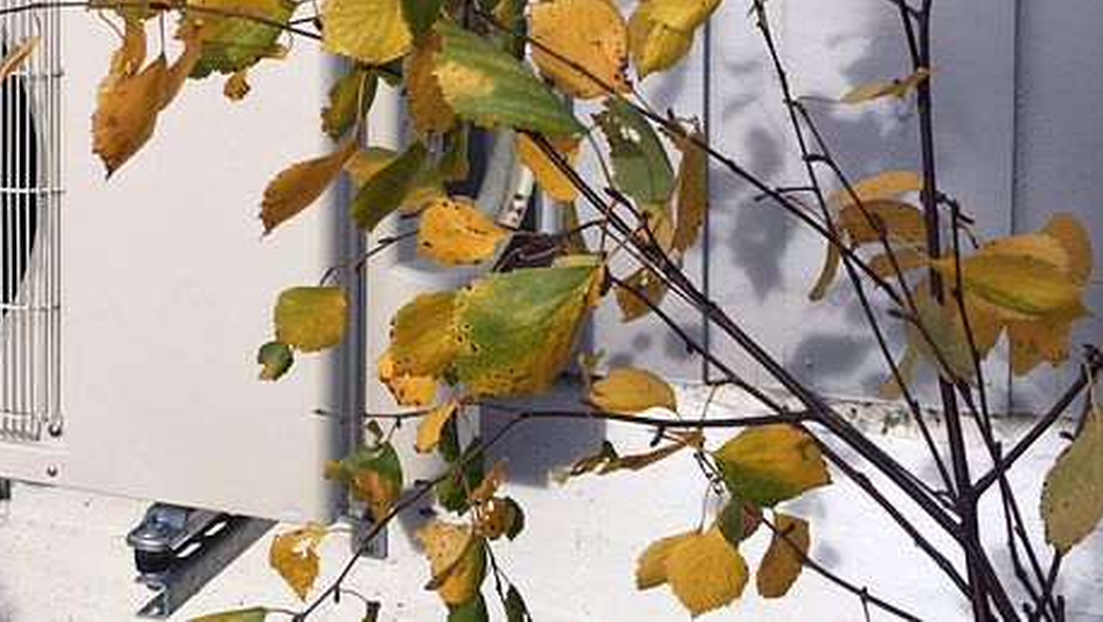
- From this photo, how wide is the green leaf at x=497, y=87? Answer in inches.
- Around 1.6 in across.
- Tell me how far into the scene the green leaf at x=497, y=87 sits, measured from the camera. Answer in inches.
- Roughly 60.5 in.
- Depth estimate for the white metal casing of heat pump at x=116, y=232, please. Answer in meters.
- Close to 2.409 m.
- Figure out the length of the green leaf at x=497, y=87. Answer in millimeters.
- Roughly 89 mm.
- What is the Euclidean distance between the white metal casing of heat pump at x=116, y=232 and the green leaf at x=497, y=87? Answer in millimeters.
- My estimate is 922 mm.
